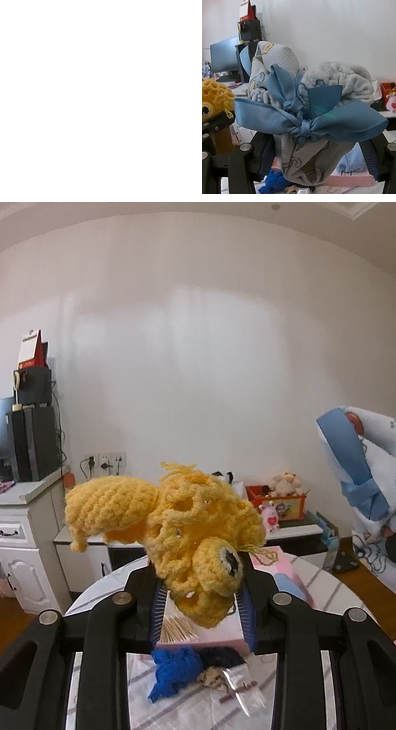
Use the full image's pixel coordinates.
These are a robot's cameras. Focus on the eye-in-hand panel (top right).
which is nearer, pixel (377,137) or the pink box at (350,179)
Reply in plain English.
Pixel (377,137) is closer to the camera.
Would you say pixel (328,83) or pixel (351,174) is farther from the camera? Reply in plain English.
Pixel (351,174) is farther.
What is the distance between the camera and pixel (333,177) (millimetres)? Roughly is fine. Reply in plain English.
That's 348 mm.
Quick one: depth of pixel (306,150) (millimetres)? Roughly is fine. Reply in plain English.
91 mm, roughly.
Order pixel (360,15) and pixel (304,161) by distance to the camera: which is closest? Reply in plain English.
Looks like pixel (304,161).
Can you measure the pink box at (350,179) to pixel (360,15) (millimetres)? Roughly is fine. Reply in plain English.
Just about 1429 mm.
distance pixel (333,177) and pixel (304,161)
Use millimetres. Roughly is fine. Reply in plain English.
Just about 313 mm.
